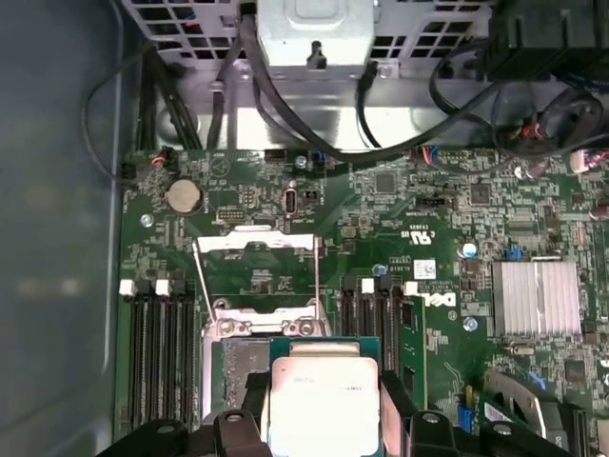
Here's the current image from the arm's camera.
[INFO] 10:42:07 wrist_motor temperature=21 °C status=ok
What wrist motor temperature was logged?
The logged wrist motor temperature was 21 °C.
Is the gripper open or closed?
Closed on a processor
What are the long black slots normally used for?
Holding memory modules
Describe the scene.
A green circuit board sits inside a metal computer case, with black cables running across the top. A black gripper at the bottom holds a square processor near an open socket. Memory slots stand on both sides of the socket, and a silver heatsink is on the right.
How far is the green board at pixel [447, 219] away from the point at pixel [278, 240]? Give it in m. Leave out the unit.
0.104
